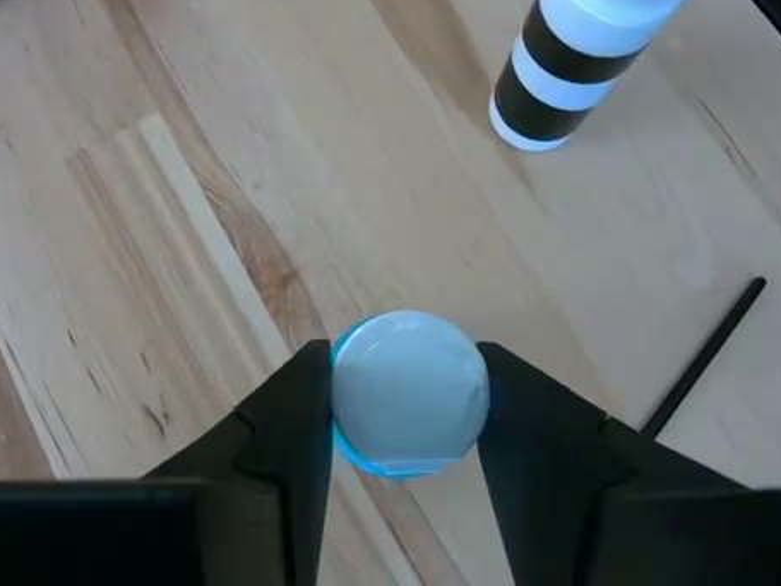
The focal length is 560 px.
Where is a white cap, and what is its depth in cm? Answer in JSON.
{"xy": [406, 394], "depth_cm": 8.8}
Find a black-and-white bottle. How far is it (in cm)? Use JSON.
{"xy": [583, 55], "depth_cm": 14.9}
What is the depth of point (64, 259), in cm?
19.8
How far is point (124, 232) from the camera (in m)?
0.200
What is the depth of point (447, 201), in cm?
20.2
